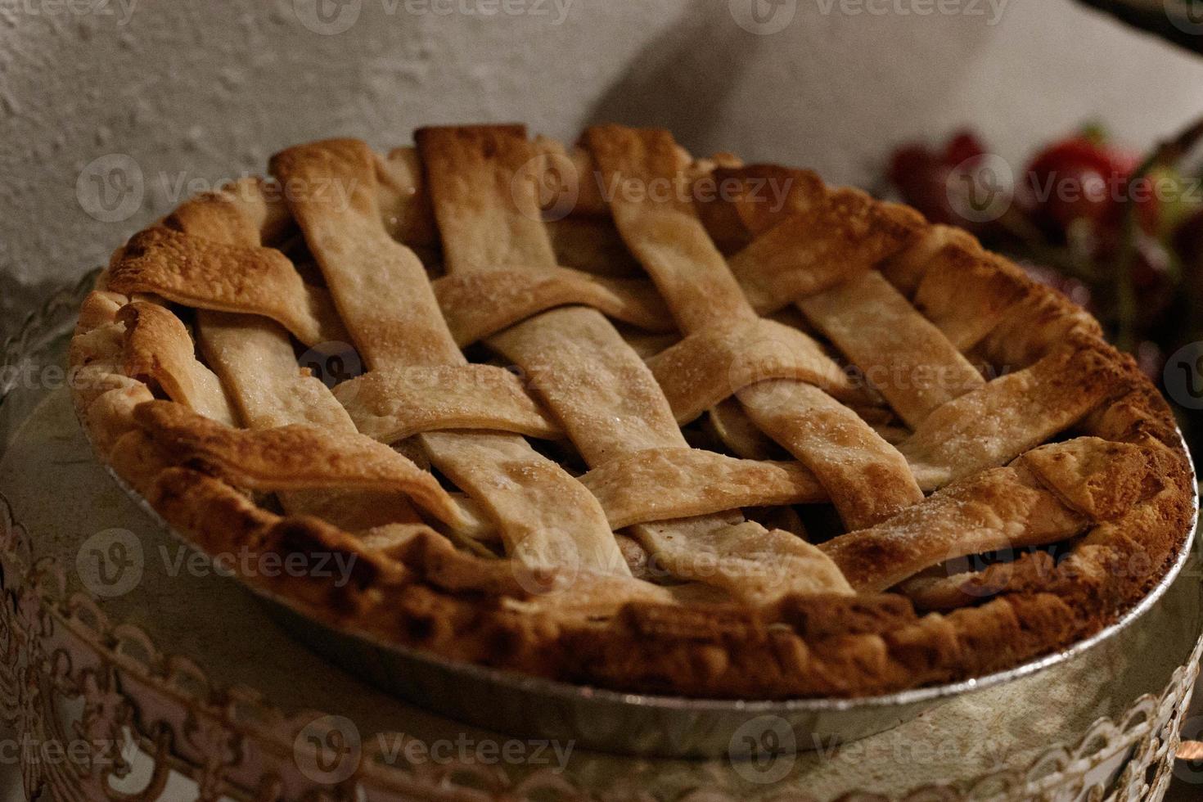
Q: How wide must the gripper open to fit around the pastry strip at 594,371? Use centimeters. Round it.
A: approx. 2 cm
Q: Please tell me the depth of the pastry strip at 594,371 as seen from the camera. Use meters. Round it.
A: approx. 0.42 m
